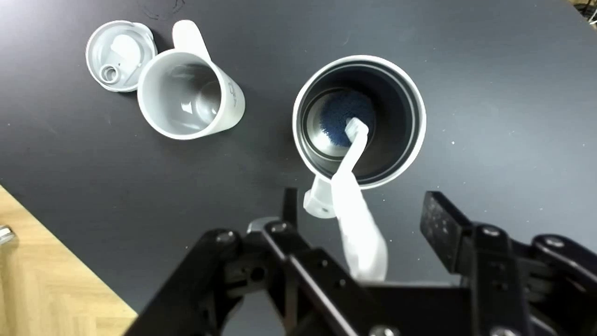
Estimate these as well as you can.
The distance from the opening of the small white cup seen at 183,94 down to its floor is 12.4 cm.
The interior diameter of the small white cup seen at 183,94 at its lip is 7.7 cm.
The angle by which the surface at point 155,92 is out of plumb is 3°.
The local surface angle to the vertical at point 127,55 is 84°.
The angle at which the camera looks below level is 82°.
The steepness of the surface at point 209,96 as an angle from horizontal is 12°.
